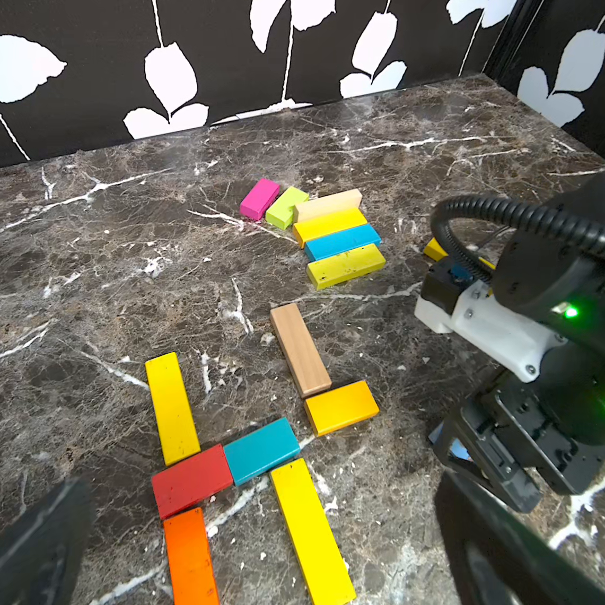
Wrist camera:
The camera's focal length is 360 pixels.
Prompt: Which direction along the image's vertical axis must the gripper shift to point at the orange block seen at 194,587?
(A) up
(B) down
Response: (B) down

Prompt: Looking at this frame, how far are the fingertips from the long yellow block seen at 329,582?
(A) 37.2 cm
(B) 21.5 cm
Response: (B) 21.5 cm

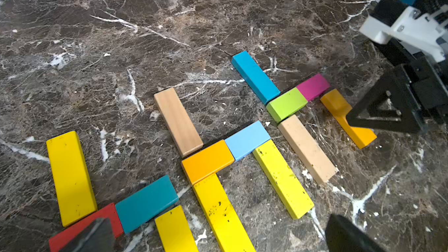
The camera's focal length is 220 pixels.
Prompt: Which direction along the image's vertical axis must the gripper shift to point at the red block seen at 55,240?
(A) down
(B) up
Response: (A) down

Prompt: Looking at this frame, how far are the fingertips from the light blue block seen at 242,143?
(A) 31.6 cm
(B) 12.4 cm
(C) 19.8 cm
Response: (C) 19.8 cm

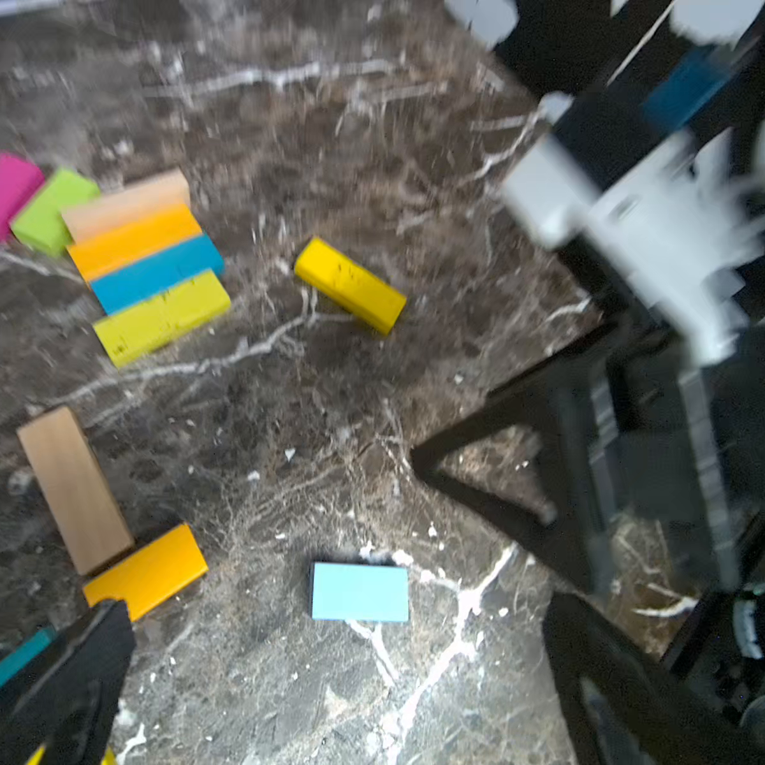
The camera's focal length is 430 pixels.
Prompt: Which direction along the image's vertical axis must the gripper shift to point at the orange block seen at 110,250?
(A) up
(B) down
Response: (A) up

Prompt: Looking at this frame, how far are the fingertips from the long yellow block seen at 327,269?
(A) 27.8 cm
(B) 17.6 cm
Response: (A) 27.8 cm

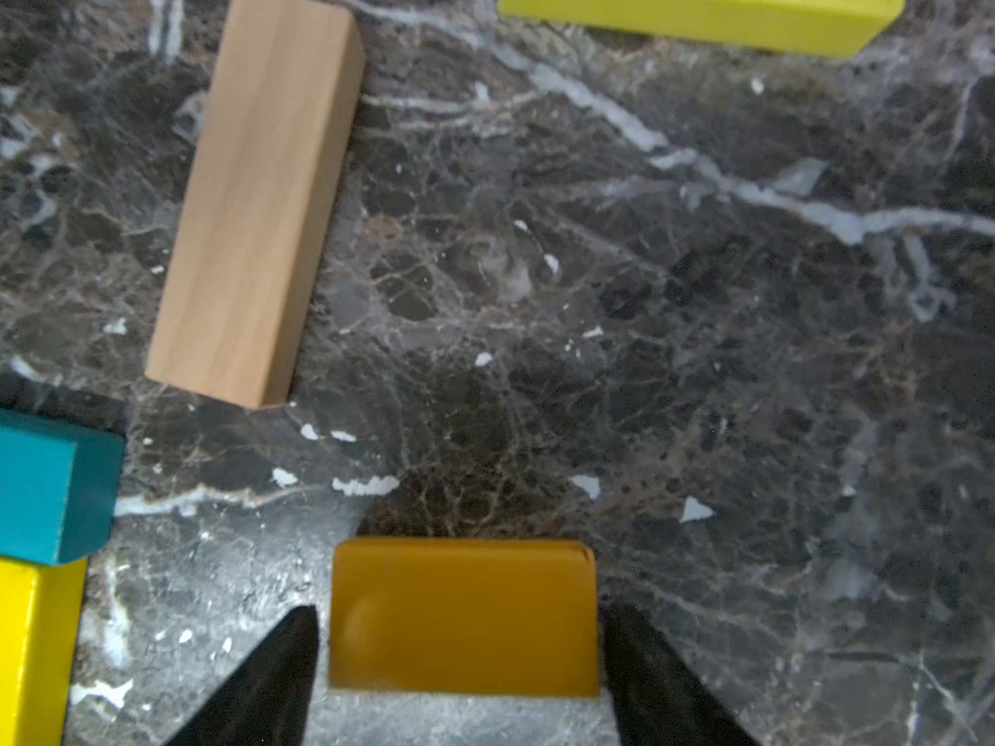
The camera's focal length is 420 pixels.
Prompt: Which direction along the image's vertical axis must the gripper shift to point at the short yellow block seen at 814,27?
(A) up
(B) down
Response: (A) up

